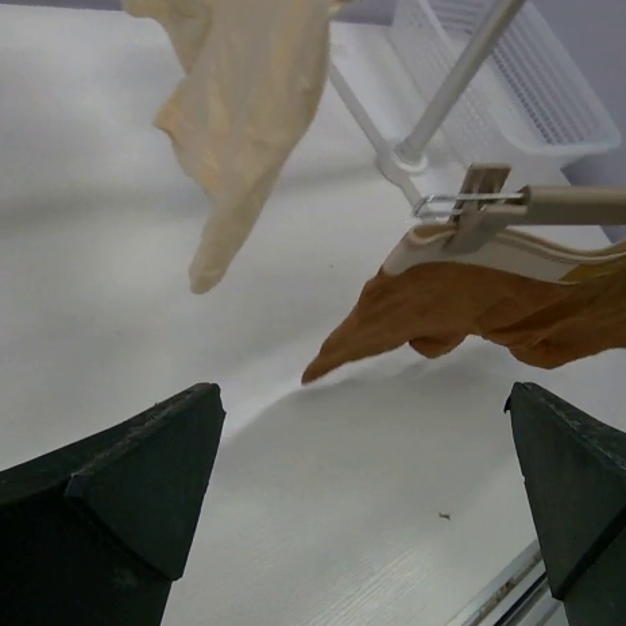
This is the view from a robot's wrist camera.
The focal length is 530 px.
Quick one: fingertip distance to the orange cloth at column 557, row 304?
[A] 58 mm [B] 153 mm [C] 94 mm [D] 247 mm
[D]

